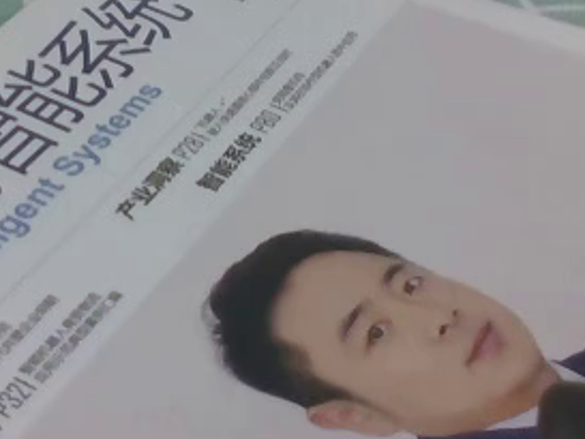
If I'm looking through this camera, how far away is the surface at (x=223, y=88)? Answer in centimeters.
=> 33 centimeters
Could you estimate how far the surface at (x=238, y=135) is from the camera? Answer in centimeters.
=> 32 centimeters
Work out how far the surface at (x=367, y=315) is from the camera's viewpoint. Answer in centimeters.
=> 28 centimeters
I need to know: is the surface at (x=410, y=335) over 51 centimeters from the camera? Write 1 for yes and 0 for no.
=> 0
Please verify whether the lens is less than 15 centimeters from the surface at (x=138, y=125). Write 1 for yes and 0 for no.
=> 0
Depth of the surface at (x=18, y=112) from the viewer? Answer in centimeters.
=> 32 centimeters
